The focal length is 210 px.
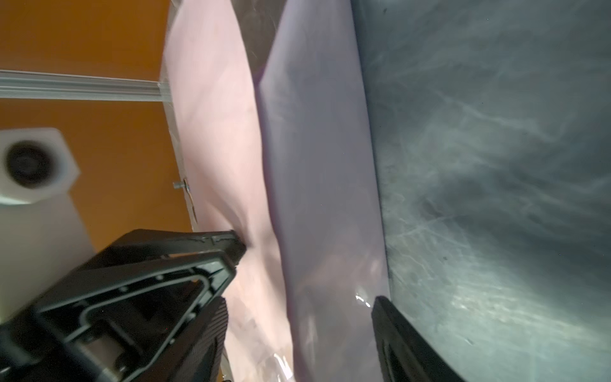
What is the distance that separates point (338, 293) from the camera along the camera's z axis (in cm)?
10.6

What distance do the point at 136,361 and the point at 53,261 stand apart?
0.231 feet

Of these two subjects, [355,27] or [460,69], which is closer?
[460,69]

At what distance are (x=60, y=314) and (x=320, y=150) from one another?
0.133 meters

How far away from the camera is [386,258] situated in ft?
0.460

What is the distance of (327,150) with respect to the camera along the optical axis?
4.03 inches

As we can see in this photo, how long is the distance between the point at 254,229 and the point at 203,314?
0.038 meters

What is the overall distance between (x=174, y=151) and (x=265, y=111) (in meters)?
0.663

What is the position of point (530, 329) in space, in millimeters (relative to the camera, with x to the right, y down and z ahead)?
(100, 58, 92)

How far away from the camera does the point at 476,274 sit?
103 mm

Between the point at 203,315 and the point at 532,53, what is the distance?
150 millimetres

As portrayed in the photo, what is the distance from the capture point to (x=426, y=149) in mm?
110

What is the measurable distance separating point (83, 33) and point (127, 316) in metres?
0.611

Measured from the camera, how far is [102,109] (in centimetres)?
60.2

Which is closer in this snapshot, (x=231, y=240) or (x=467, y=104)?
(x=467, y=104)

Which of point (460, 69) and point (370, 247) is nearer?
point (460, 69)

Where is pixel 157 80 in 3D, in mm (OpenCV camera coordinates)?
(-429, -297, 651)

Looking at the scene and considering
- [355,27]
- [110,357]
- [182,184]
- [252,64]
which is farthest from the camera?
[182,184]

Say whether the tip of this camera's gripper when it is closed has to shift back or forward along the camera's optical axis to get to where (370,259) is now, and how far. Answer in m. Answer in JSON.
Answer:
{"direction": "forward", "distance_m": 0.032}

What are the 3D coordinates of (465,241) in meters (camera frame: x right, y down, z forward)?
(0.081, 0.026, 0.105)

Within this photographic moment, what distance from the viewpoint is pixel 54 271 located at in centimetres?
11.9

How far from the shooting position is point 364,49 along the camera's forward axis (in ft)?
0.413

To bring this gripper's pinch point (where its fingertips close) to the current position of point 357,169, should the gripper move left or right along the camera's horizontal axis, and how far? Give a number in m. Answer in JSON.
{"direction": "right", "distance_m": 0.034}

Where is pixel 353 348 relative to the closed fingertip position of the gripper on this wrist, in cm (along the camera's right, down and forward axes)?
(2.9, 2.9, 1.7)

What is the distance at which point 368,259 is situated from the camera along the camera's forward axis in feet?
0.407

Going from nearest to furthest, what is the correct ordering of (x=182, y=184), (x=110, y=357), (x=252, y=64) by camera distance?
(x=252, y=64), (x=110, y=357), (x=182, y=184)

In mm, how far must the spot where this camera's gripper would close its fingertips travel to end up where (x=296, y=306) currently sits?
6
